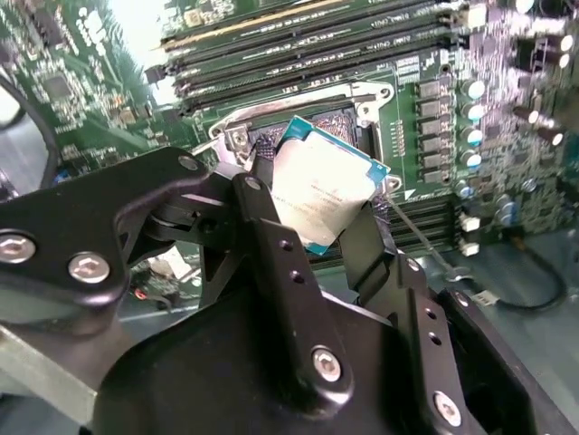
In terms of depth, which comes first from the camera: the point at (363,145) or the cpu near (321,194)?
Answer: the cpu near (321,194)
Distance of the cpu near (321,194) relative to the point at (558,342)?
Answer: 14.9 centimeters
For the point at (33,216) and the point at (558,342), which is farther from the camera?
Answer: the point at (558,342)
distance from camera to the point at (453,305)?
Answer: 10.9 centimeters
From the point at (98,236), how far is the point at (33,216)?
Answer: 1.1 centimeters
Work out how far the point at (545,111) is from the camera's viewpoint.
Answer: 19.6 centimeters
